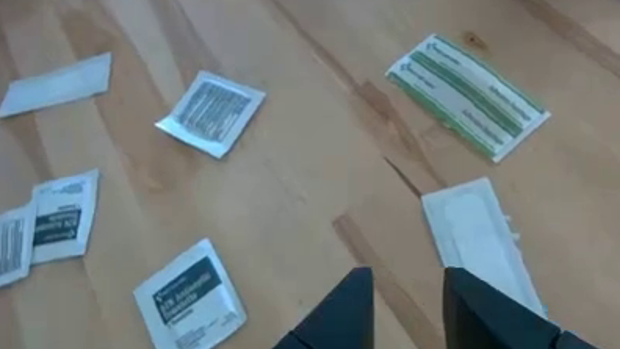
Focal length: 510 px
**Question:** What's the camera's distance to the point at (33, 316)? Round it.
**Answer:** It's about 30 cm away.

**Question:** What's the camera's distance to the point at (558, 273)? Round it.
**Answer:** It's about 21 cm away.

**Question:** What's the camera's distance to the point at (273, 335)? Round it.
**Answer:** It's about 25 cm away.

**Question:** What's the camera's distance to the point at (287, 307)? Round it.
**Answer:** It's about 25 cm away.

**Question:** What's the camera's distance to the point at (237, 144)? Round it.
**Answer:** It's about 31 cm away.

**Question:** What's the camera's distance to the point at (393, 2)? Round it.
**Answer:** It's about 32 cm away.

